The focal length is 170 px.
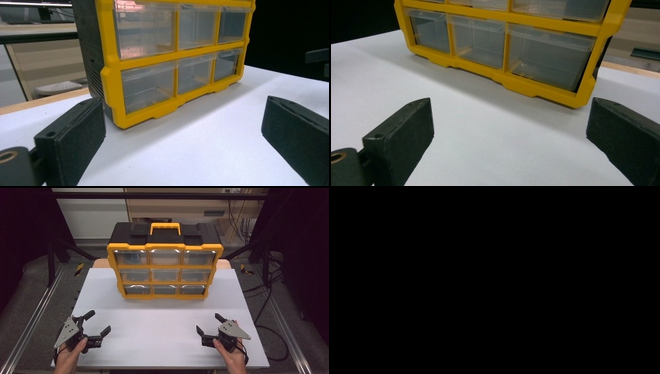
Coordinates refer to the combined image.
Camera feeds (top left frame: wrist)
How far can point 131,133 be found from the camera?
28.6 centimetres

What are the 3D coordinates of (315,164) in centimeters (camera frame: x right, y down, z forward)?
(5.9, 2.8, 6.6)

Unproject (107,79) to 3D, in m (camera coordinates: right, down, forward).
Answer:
(-0.080, -0.019, 0.236)

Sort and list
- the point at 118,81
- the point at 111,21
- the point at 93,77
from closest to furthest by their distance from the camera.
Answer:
1. the point at 111,21
2. the point at 118,81
3. the point at 93,77

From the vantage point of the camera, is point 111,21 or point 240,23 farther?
point 240,23

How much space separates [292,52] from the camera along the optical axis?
3.369 feet

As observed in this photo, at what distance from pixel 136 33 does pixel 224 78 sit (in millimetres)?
298

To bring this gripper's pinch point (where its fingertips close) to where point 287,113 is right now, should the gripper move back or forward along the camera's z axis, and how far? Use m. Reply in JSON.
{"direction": "back", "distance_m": 0.035}

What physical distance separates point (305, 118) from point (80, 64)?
1484 mm

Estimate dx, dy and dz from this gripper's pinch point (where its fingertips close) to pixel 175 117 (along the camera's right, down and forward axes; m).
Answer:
(0.010, 0.042, 0.220)

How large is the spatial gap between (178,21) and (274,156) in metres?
0.260

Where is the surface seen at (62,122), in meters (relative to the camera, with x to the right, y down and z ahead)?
(-0.041, 0.012, 0.068)

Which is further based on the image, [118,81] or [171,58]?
[171,58]

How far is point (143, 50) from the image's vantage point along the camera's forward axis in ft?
0.887

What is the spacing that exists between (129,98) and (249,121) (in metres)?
0.228

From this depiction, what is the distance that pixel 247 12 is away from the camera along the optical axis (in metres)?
0.414

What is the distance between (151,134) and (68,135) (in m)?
0.229

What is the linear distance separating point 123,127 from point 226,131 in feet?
0.576

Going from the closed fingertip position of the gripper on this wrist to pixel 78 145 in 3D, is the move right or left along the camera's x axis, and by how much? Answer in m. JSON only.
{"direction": "left", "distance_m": 0.046}

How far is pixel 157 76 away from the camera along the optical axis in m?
0.308

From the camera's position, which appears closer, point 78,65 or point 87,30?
point 87,30

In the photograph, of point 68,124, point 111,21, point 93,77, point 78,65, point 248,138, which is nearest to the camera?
point 68,124

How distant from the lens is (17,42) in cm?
83.0

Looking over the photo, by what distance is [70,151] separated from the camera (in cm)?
6.4

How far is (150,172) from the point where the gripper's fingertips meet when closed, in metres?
0.144

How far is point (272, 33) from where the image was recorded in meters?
1.088

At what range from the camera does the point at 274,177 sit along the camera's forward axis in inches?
8.24
